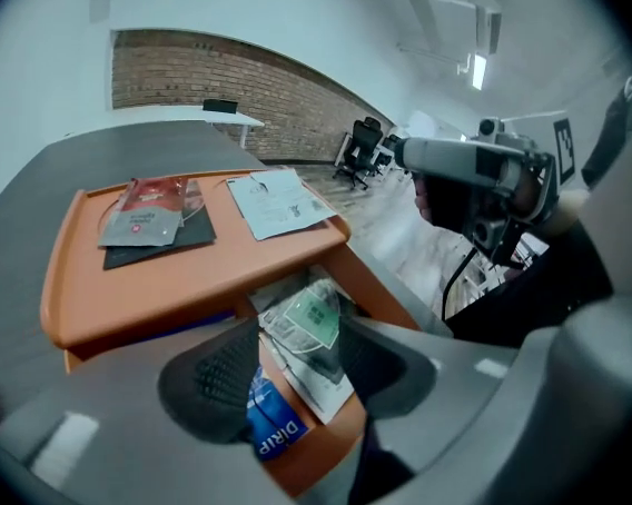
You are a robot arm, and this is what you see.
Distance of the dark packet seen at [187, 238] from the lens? The dark packet seen at [187, 238] lies at roughly 10 centimetres from the camera.
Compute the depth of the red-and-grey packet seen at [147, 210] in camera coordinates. The estimated depth of the red-and-grey packet seen at [147, 210] from the camera is 9 centimetres.
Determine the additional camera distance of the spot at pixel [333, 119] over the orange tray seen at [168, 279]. Subtracting the depth of the orange tray seen at [168, 279] from that of the spot at pixel [333, 119] gives 215 centimetres.
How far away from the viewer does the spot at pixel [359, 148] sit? In camera coordinates, the spot at pixel [359, 148] has a depth of 215 centimetres.
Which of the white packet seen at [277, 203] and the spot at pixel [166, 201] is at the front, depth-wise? In the comparison between the white packet seen at [277, 203] and the spot at pixel [166, 201], the closer to the camera is the spot at pixel [166, 201].
